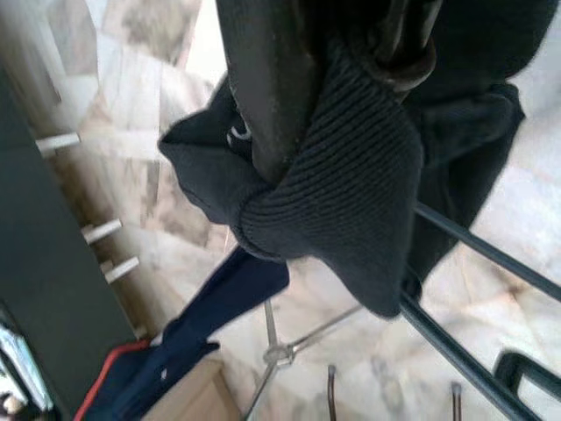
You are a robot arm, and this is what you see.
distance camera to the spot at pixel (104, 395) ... 17.7 in
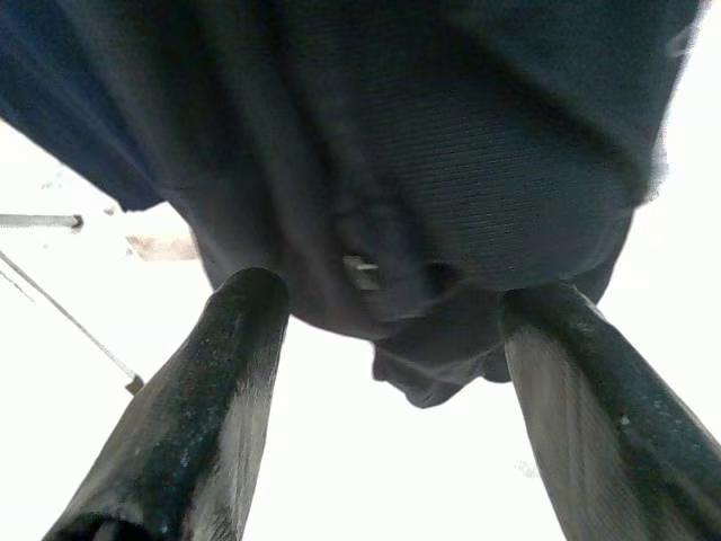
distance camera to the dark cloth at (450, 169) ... 2.8 in
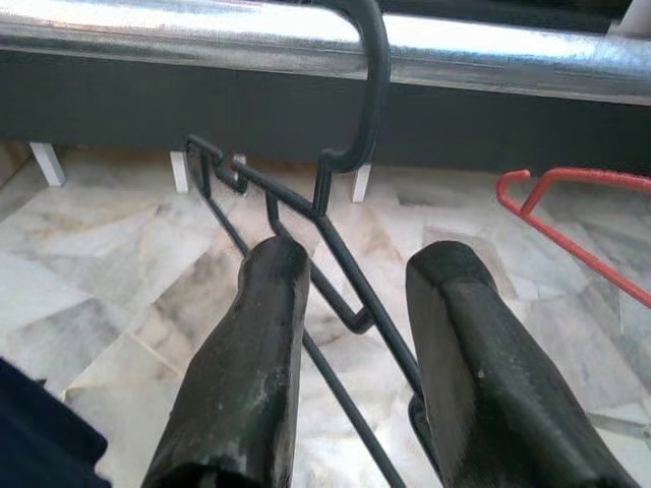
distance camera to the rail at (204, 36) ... 5.0 in
